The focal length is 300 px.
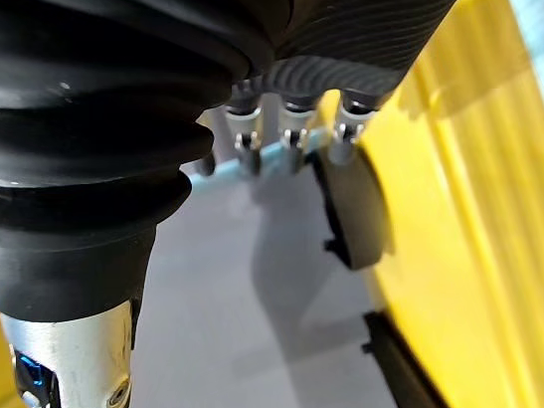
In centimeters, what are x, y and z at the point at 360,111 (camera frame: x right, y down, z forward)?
(4.2, -4.4, 14.5)

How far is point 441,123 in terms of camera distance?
19.5 centimetres

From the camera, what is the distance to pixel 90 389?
0.250ft

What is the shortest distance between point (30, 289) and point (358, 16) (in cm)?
10.3

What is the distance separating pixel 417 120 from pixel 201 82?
0.603 feet

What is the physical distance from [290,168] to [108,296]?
0.468ft

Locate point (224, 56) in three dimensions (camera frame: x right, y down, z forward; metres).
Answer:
(-0.010, -0.030, 0.062)

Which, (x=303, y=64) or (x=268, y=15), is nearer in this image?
(x=268, y=15)

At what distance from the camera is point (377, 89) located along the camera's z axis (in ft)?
0.378

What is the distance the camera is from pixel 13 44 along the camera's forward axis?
39 millimetres

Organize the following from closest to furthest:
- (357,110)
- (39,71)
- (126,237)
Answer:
(39,71) < (126,237) < (357,110)

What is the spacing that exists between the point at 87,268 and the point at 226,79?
0.052 metres

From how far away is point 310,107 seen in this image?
0.154 metres

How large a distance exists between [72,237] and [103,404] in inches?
2.38

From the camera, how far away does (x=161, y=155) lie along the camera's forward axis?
5.7 centimetres

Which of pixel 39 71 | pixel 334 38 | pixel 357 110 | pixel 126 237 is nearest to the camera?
pixel 39 71

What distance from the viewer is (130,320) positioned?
0.081 meters

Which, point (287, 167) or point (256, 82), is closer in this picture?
point (256, 82)

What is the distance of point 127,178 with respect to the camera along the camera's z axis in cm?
5.9

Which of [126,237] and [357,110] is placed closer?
[126,237]

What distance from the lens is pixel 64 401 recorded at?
72 millimetres

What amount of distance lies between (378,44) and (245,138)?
0.091m

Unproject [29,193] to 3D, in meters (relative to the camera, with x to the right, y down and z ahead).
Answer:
(-0.041, -0.002, 0.048)
